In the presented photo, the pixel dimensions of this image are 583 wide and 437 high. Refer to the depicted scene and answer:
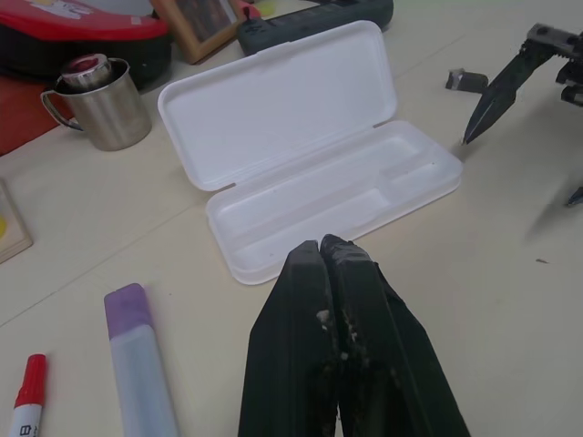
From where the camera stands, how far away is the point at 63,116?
416 millimetres

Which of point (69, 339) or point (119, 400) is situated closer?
point (119, 400)

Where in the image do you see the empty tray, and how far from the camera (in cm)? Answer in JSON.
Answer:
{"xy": [337, 205], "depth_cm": 30.1}

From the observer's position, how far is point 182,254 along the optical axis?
0.961 feet

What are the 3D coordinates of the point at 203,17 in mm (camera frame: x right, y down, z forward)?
(-130, -303, 532)

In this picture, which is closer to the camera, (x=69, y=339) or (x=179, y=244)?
(x=69, y=339)

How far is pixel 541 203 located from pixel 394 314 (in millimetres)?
267

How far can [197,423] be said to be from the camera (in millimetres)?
213

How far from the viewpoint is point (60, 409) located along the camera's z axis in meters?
0.227

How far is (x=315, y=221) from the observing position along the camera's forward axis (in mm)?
292

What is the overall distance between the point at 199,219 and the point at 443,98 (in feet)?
0.943

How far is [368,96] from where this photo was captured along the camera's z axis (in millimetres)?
328

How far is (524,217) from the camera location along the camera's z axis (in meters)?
0.263

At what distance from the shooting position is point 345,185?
0.315 metres

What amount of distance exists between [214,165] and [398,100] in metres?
0.225

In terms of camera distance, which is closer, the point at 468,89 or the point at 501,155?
the point at 501,155

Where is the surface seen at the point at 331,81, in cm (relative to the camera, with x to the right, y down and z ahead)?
(3.5, -12.1, 31.3)

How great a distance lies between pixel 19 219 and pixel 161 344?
20.5 centimetres
